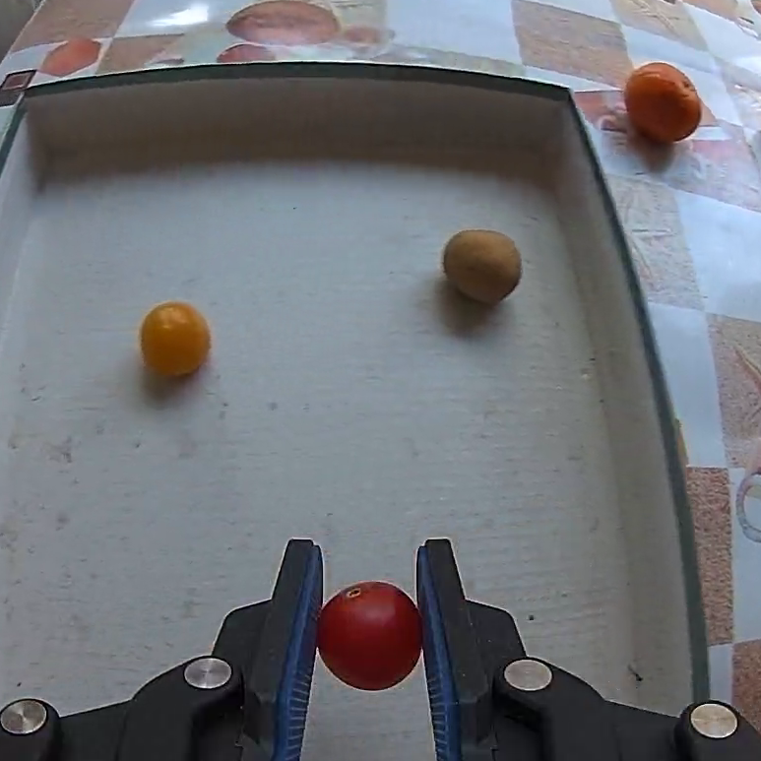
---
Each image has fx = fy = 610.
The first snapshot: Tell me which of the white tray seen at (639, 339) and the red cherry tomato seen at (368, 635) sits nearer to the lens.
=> The red cherry tomato
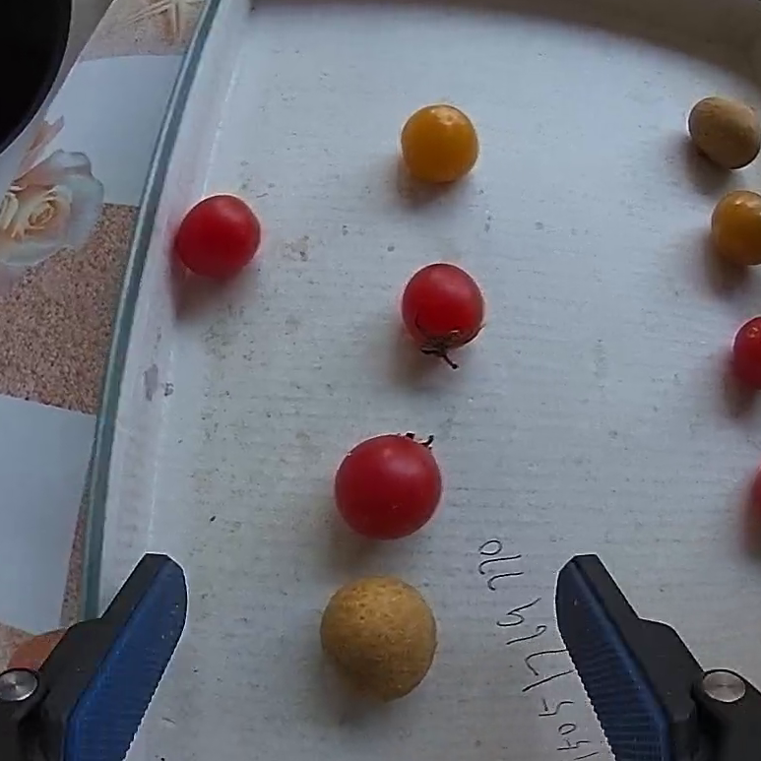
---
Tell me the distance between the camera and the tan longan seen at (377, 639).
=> Approximately 11.4 centimetres
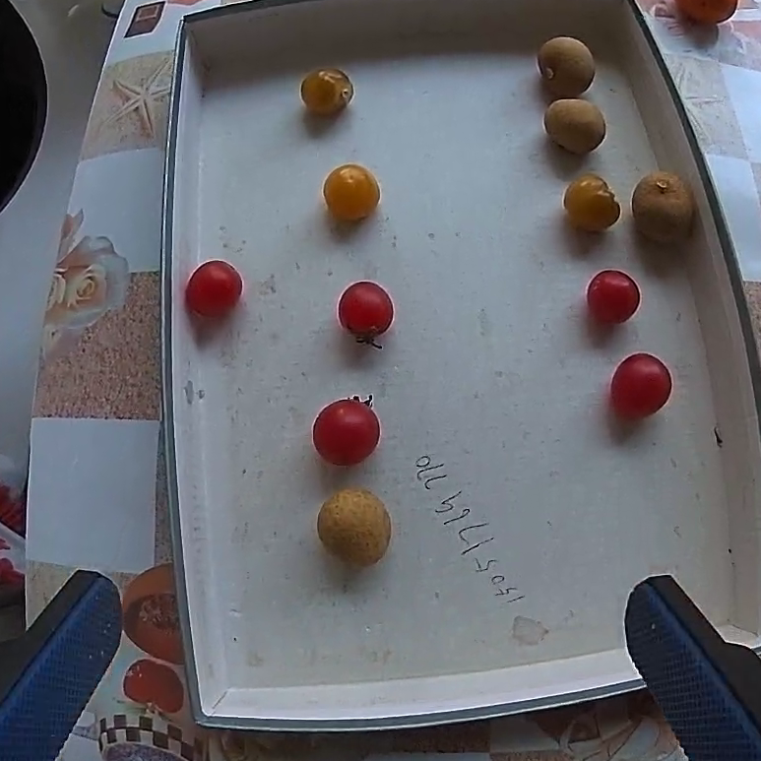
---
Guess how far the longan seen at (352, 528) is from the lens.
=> Approximately 19.4 centimetres
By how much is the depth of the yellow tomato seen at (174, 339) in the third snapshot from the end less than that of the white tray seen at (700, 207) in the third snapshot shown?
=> 3.9 centimetres
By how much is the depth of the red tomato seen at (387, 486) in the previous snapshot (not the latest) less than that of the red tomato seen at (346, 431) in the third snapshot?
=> 8.0 centimetres
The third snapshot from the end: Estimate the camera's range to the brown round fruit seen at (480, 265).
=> Approximately 18.3 centimetres
